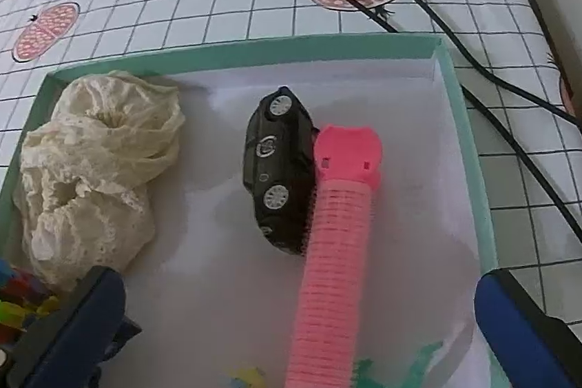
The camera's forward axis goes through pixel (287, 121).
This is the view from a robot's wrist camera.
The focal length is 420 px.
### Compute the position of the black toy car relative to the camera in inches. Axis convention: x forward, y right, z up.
(6.3, -0.1, -0.6)

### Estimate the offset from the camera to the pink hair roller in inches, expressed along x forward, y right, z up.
(5.6, 0.7, -1.8)

